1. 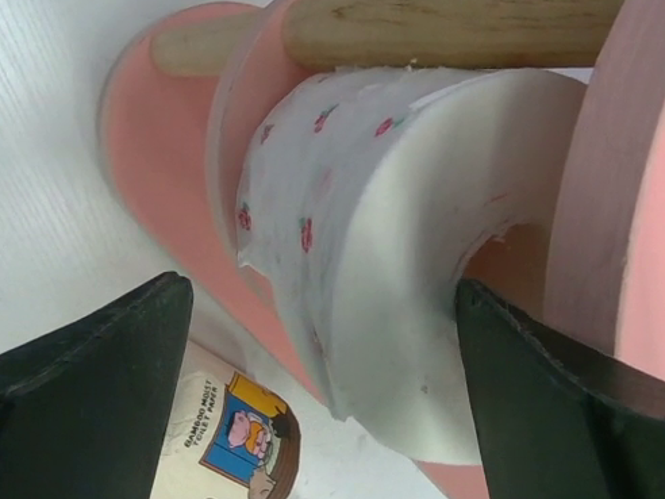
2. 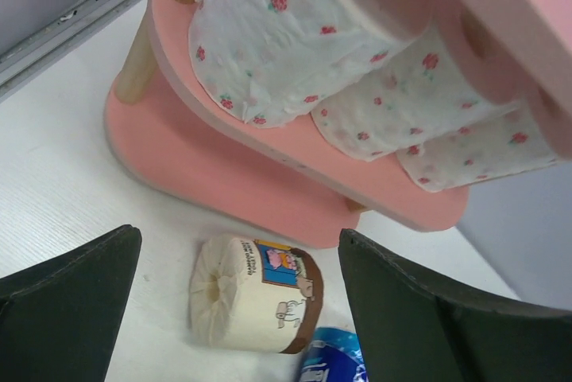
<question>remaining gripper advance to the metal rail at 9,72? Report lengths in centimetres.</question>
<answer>25.2 cm from the fingertips.</answer>
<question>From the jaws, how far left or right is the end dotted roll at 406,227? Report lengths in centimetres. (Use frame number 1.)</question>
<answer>Approximately 2.1 cm to the right.</answer>
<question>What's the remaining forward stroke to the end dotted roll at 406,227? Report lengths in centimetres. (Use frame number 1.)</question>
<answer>I'd say 0.6 cm.</answer>
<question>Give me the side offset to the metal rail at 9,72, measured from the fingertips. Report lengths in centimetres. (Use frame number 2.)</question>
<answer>Best guess: 25.7 cm to the left.</answer>
